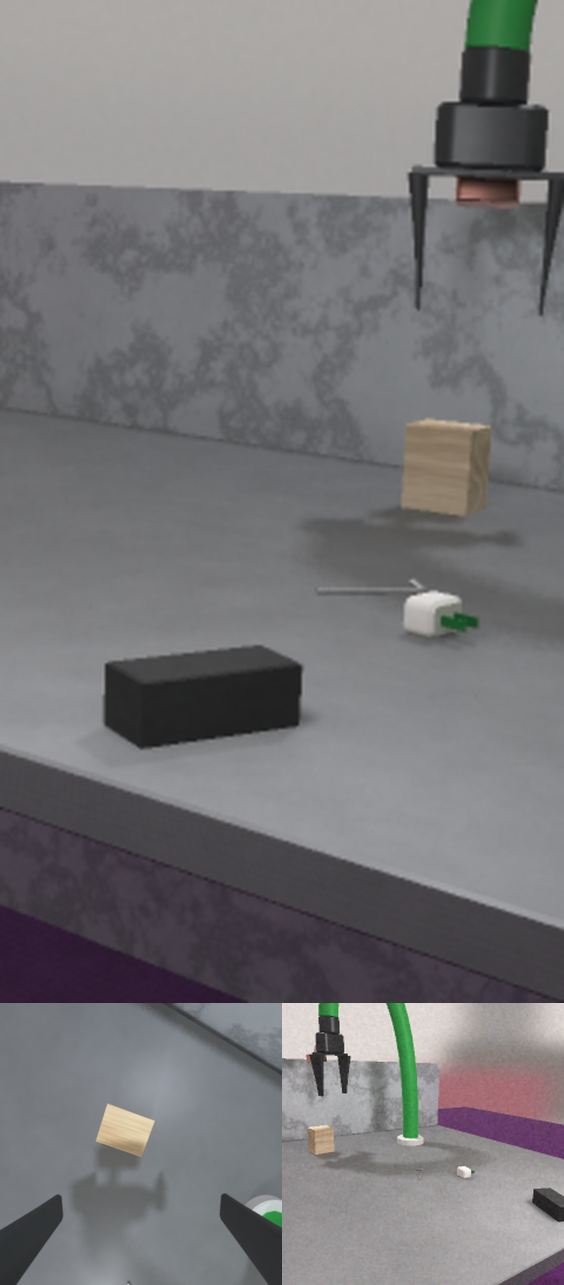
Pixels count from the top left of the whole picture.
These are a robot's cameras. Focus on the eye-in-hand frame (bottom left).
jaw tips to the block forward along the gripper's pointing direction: 9.7 cm
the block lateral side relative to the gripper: Left
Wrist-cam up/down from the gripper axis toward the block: Up
